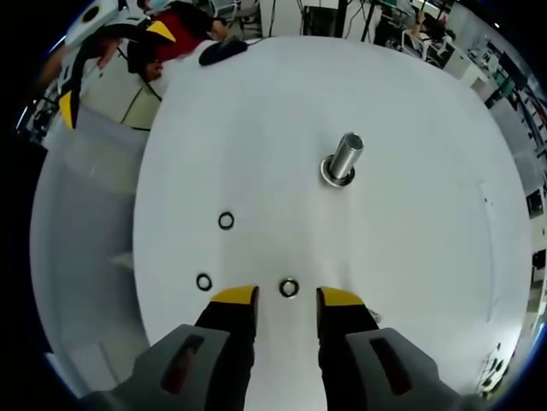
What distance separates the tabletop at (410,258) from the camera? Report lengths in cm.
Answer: 15.9 cm
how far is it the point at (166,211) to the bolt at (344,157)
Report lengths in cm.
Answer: 19.7 cm
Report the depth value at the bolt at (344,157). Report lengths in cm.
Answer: 13.8 cm
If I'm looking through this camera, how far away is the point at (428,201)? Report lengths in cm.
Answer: 17.4 cm
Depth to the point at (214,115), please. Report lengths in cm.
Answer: 22.0 cm
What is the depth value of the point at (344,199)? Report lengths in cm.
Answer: 18.0 cm
